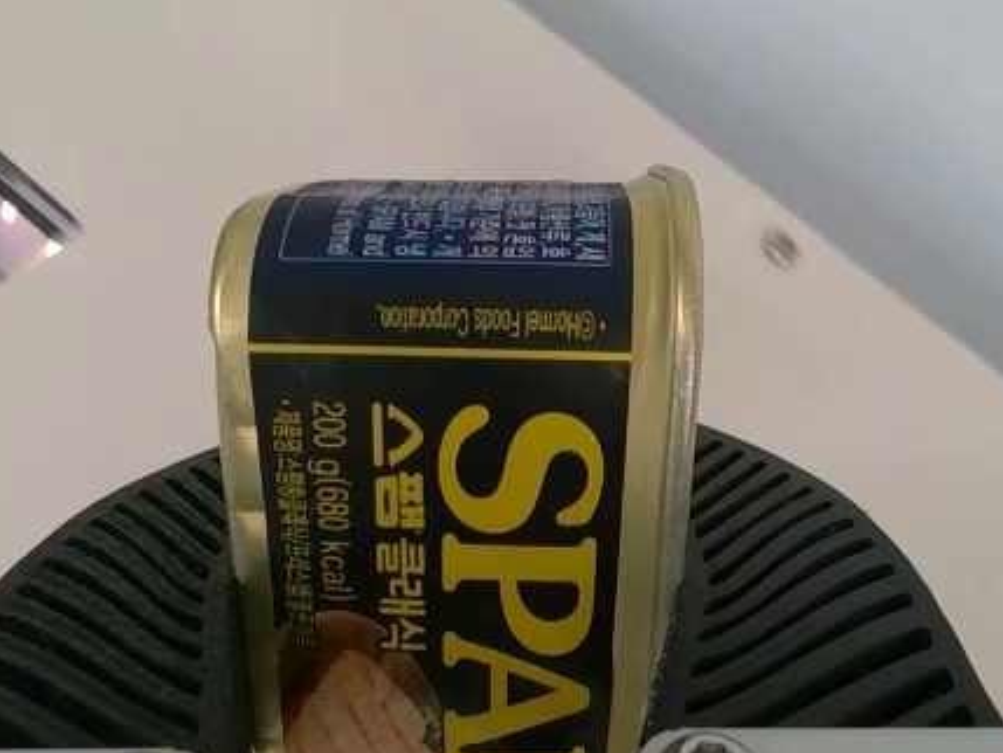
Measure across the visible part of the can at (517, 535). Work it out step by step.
Actual size: about 4.5 cm
Opposite edges: (232, 535), (683, 535)
Size in pixels = 683 - 232 = 451 px
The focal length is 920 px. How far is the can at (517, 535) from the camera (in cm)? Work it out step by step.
Depth = focal length * actual size / size in pixels = 920 * 4.5 / 451 = 9.2 cm
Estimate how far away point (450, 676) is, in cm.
9.5
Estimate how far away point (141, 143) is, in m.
0.344
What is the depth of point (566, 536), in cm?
9.0
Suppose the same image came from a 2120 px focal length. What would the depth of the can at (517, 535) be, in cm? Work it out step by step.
Depth = focal length * actual size / size in pixels = 2120 * 4.5 / 451 = 21.2 cm
